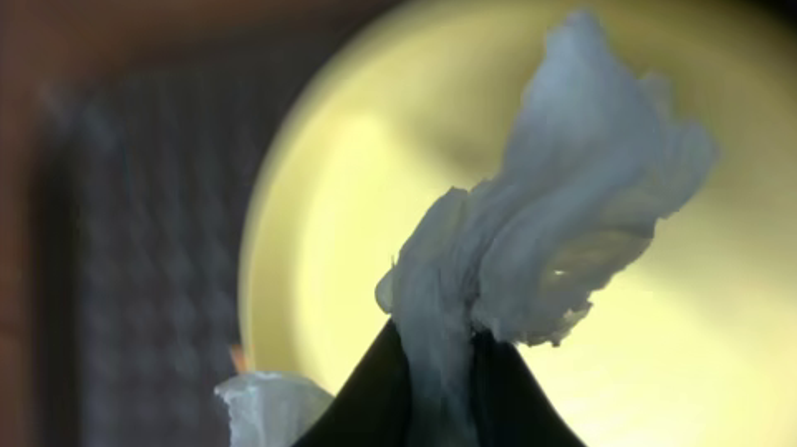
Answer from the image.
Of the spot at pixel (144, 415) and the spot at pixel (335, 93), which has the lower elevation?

the spot at pixel (144, 415)

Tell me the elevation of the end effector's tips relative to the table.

73 millimeters

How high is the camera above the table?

167 millimeters

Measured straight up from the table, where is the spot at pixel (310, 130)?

19 millimeters

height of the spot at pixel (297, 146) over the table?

19 millimeters

